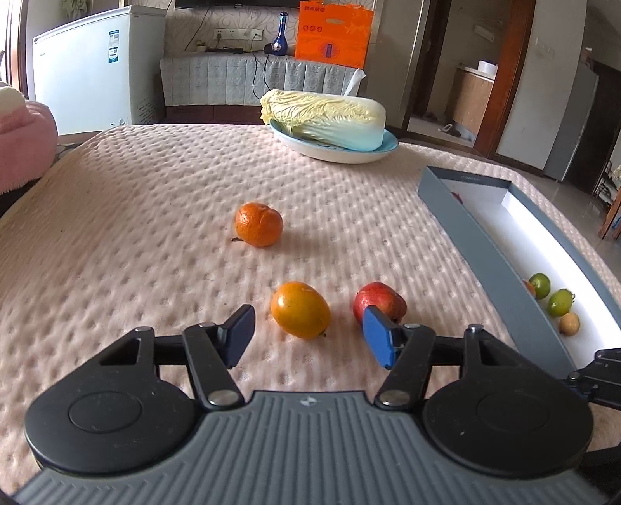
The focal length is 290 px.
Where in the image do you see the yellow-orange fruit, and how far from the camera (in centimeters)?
(299,310), 17.0 centimeters

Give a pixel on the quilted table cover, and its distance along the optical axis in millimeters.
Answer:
(136, 218), 250 millimeters

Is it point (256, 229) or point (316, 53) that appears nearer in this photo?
point (256, 229)

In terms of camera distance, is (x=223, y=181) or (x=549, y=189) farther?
(x=549, y=189)

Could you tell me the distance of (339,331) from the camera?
0.624 feet

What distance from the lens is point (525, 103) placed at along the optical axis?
1912 mm

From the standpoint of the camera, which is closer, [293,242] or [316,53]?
[293,242]

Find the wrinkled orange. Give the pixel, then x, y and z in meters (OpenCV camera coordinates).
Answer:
[259,224], at (-0.040, -0.015, 0.228)

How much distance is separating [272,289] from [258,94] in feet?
5.397

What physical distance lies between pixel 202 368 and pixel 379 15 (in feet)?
7.385

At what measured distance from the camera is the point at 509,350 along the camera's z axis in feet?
0.229

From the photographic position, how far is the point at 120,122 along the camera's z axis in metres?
1.347

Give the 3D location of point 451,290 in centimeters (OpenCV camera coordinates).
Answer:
(12.5, 4.2, 23.3)

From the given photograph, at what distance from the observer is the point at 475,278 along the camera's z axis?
0.815ft

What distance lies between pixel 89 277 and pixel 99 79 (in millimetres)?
1715

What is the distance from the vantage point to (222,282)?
20.9 centimetres

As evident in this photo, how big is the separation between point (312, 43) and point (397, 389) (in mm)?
1770

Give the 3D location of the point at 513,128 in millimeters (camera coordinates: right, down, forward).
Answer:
(1942, -1098, 2097)

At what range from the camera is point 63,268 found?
0.601ft

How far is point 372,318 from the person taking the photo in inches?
5.03

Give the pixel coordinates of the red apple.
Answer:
(382,301)
